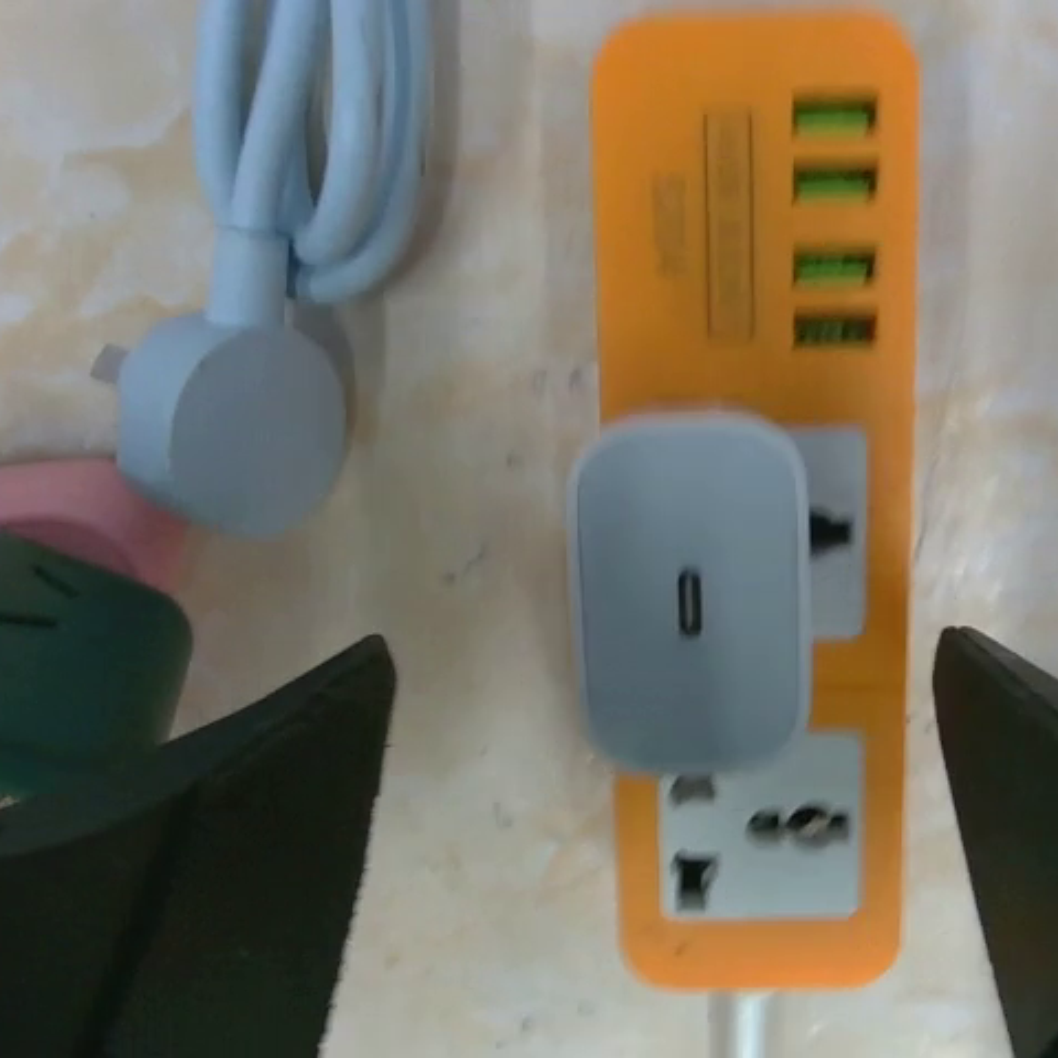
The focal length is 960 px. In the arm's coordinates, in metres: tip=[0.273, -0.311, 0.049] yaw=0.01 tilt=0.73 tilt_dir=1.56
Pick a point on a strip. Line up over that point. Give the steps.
Strip: pixel (754, 133)
Spot straight below the gripper: (670, 652)
Offset right in the image ≈ 0.012 m
Offset up in the image ≈ 0.078 m
Image right, in the arm's axes = (cos(yaw), sin(yaw)) = (cos(0.01), sin(0.01)) = (1.000, 0.010)
Image up, in the arm's axes = (-sin(yaw), cos(yaw)) = (-0.010, 1.000)
Move = offset right × image right + offset up × image up = 0.012 × (1.000, 0.010) + 0.078 × (-0.010, 1.000) = (0.011, 0.078) m
New position = tip + move = (0.273, -0.311) + (0.011, 0.078) = (0.284, -0.233) m
Distance to move = √(0.011² + 0.078²) = 0.079 m
Lined up before moving (within 0.02 m)? 0.079 ≥ 0.02, so no
